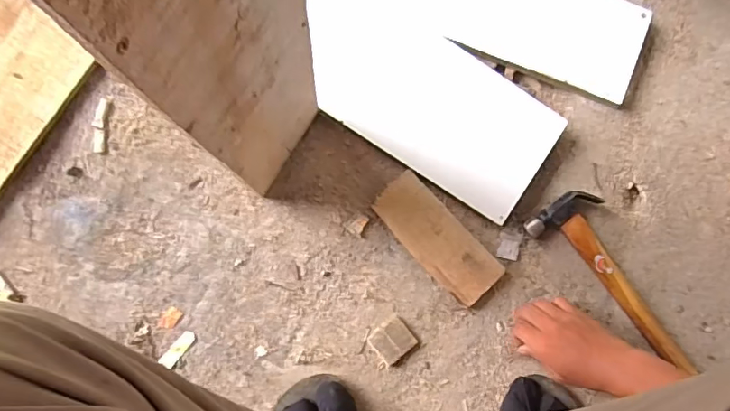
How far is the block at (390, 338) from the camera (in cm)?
61.1
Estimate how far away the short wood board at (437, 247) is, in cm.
61.0
